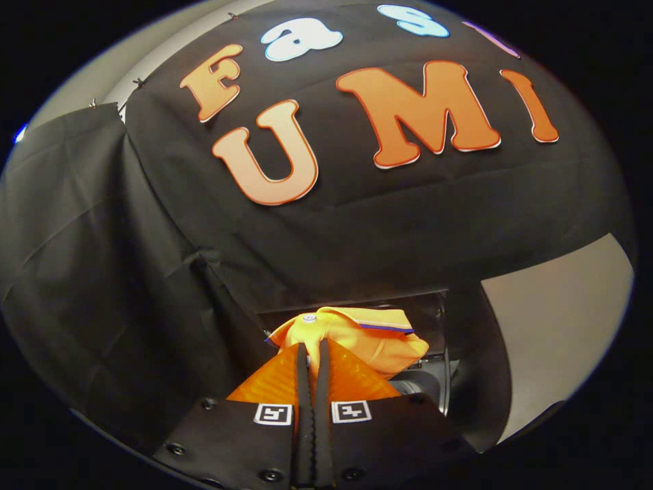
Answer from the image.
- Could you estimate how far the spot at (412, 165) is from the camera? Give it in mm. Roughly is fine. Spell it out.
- four hundred ninety-eight millimetres
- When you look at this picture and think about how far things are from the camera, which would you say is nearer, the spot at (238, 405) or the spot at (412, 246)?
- the spot at (238, 405)
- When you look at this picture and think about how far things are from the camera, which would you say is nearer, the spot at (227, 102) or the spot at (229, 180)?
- the spot at (227, 102)
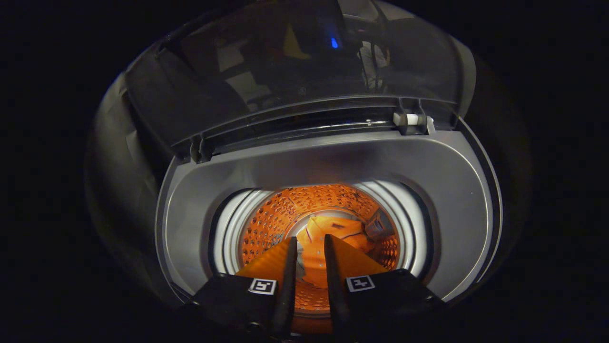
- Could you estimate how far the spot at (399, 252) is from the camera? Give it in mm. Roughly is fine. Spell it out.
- one hundred forty-two millimetres
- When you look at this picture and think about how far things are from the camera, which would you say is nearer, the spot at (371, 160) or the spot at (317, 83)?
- the spot at (317, 83)
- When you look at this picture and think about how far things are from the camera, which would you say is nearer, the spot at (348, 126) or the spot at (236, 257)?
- the spot at (348, 126)
